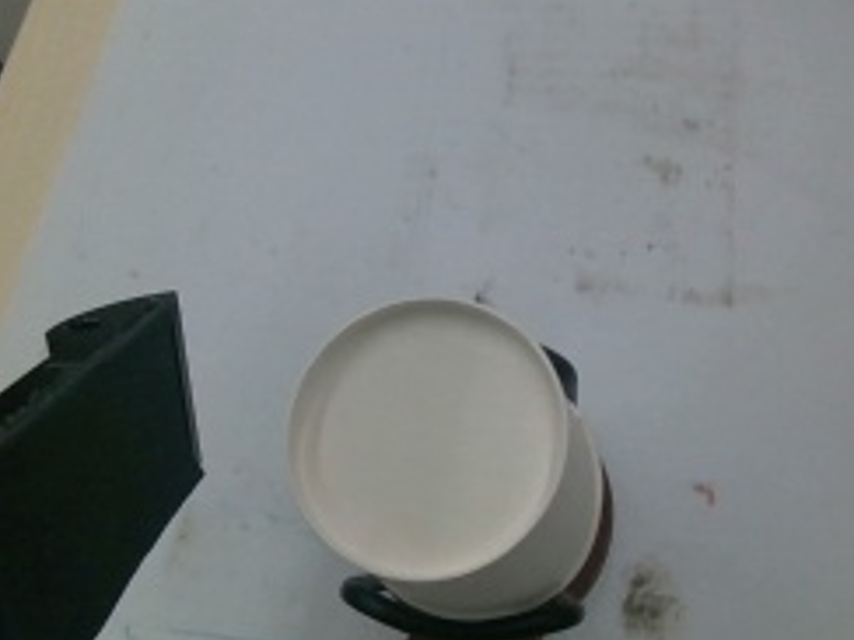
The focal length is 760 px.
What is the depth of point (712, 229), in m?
0.372
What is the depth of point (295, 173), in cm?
40.1
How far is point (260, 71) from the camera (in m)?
0.426
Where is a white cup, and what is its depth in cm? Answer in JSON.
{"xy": [439, 445], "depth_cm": 14.9}
